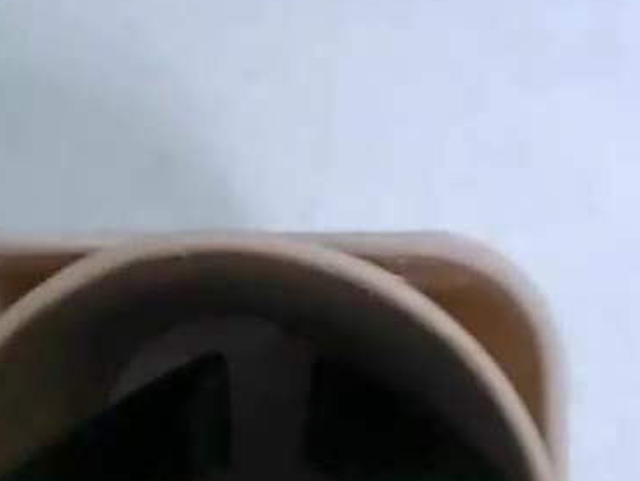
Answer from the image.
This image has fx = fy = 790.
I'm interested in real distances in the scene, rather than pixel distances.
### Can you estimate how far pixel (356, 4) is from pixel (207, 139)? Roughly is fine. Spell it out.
three inches

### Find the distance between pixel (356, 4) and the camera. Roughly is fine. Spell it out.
ten inches

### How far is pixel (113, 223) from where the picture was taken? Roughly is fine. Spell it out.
ten inches

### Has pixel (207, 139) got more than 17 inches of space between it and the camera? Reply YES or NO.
NO

